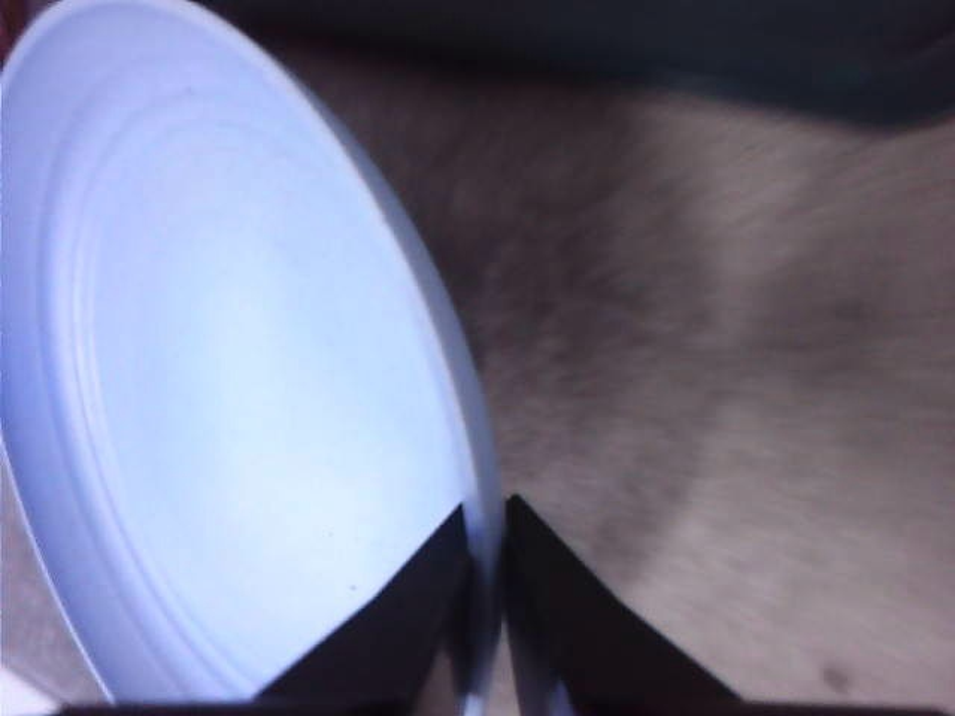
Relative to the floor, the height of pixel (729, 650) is 0 mm.
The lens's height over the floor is 161 mm.
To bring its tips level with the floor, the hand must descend 51 mm.
